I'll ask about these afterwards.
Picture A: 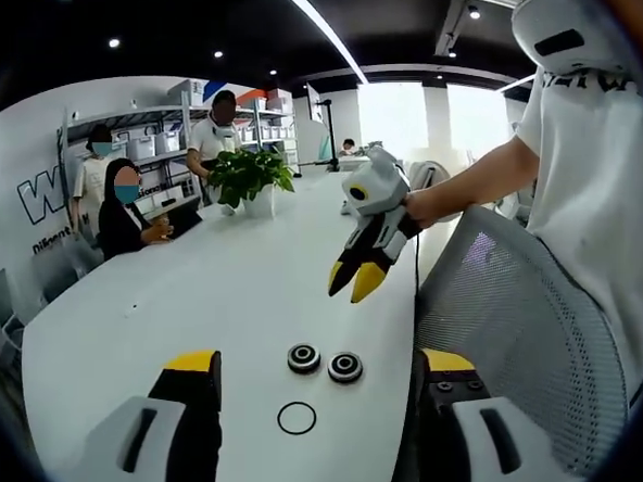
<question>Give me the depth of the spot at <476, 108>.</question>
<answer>3.90m.</answer>
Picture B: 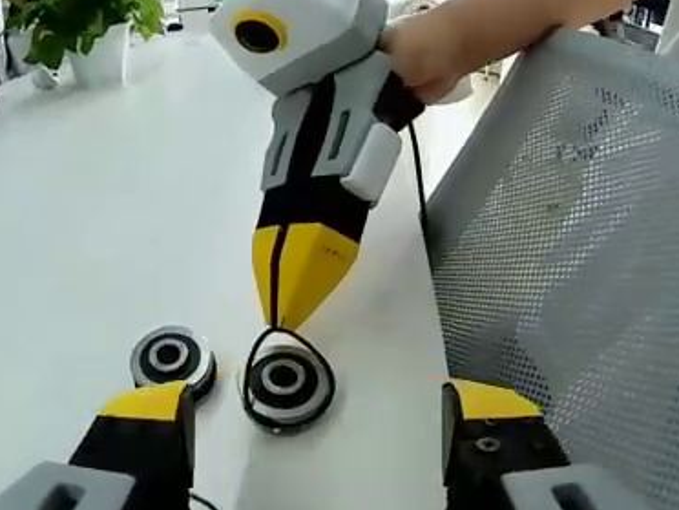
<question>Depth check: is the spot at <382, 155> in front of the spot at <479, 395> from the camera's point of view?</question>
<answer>No.</answer>
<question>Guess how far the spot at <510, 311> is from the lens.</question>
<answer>0.23m.</answer>
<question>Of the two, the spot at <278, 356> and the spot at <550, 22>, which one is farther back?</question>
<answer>The spot at <550, 22>.</answer>
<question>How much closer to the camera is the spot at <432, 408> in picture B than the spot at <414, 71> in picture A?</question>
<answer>3.82m.</answer>
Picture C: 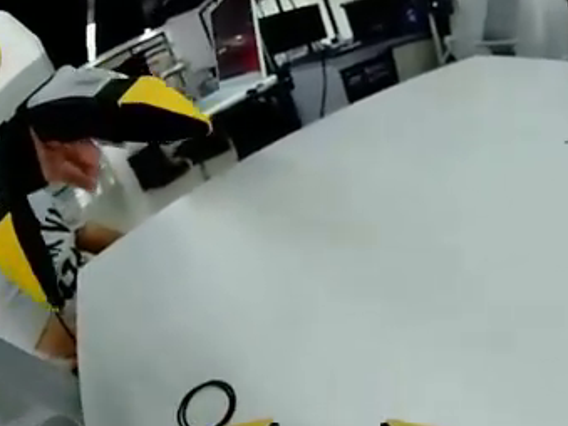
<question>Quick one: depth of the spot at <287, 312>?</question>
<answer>0.26m.</answer>
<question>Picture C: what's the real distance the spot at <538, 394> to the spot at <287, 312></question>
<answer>0.18m.</answer>
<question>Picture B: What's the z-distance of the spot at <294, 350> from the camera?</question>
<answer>0.18m.</answer>
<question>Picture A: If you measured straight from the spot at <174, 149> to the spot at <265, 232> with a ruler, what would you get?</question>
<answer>2.14m.</answer>
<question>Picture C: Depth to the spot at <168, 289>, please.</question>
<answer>0.35m.</answer>
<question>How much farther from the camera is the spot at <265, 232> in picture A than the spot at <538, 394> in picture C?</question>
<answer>0.63m.</answer>
